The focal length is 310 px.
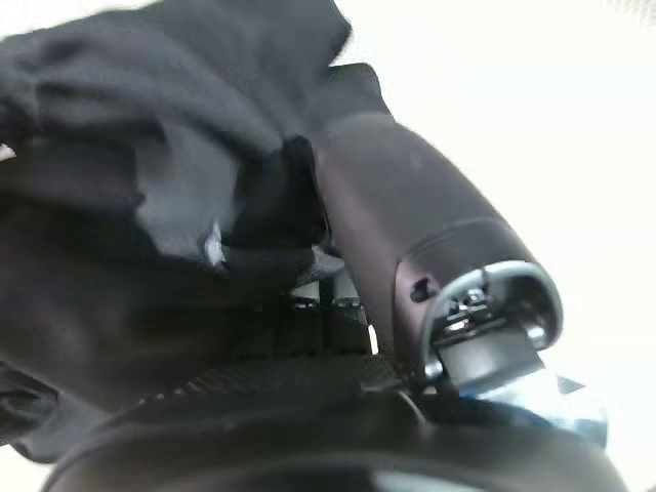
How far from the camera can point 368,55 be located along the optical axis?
20.7cm

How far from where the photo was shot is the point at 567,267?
0.223 metres

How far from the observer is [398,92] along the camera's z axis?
0.681 feet

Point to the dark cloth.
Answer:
[123, 205]
